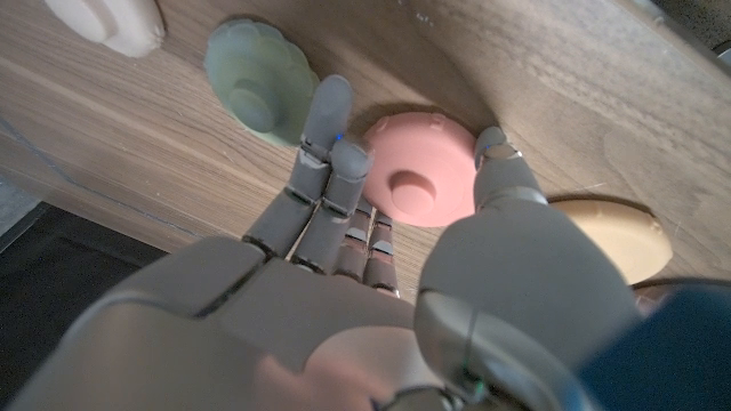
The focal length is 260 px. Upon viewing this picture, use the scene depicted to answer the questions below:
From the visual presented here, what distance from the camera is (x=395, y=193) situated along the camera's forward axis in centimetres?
13.8

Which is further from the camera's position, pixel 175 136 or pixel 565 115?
pixel 175 136

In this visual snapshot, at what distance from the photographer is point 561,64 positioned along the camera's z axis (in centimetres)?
10.2

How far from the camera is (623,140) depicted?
0.387 ft

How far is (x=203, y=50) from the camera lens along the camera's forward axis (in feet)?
0.48

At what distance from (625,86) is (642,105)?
1.3 cm

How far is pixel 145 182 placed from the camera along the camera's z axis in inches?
12.69

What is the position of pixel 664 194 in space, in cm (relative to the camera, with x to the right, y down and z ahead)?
(15.4, -1.0, 13.3)

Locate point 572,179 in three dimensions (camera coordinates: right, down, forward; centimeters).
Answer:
(11.3, -1.8, 14.2)

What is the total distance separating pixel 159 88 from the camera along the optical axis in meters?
0.18

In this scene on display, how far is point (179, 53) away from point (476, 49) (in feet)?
0.54

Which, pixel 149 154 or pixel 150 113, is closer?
pixel 150 113

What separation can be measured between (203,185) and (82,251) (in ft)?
1.86

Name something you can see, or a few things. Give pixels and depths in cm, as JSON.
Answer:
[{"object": "tan disk", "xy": [617, 233], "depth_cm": 14.1}, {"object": "pink disk", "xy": [422, 180], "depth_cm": 13.2}, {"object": "green-grey disk", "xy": [260, 78], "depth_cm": 12.3}]

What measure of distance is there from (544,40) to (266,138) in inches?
5.57

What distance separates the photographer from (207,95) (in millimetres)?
172

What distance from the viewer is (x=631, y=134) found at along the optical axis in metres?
0.12

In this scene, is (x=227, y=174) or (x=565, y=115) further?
(x=227, y=174)
